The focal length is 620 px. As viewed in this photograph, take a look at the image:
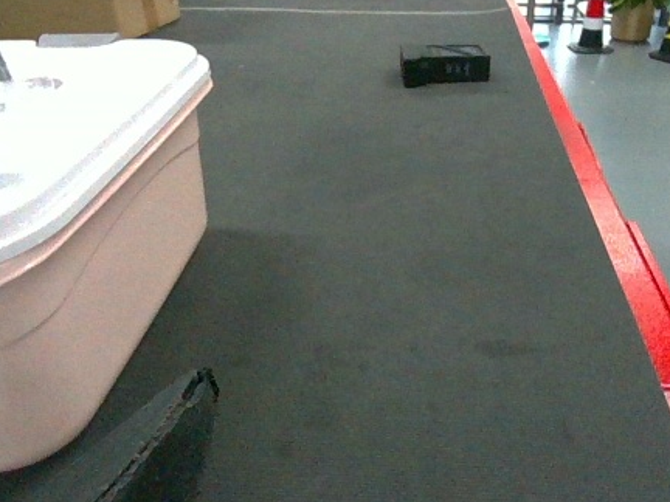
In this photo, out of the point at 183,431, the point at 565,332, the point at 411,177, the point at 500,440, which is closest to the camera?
the point at 183,431

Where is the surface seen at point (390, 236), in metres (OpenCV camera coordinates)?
(0.050, -0.013, 0.559)

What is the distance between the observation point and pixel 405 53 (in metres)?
0.94

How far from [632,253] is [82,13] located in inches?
41.87

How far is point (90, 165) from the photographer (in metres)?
0.33

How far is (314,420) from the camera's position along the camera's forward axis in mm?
376

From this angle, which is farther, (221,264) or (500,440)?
(221,264)

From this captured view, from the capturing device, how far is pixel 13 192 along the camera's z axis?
0.949ft

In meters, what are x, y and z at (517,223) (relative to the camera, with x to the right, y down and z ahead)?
(0.169, -0.025, 0.564)

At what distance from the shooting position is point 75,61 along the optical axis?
1.545 feet

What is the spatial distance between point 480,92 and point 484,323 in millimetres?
555

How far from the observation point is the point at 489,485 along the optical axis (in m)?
0.33

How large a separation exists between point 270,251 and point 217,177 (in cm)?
17.6

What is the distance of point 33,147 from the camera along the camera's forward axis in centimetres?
33.4

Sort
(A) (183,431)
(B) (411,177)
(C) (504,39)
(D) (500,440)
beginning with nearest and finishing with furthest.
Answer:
(A) (183,431) → (D) (500,440) → (B) (411,177) → (C) (504,39)

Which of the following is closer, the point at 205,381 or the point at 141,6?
the point at 205,381

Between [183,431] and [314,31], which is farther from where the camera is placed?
[314,31]

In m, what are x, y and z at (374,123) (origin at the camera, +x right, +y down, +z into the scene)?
(0.052, -0.167, 0.813)

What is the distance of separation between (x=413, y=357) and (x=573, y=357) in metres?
0.11

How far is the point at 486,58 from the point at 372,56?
0.760ft

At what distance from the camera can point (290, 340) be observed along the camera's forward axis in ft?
1.45

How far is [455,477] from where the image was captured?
33.3 cm

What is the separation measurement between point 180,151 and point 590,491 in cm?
34.8
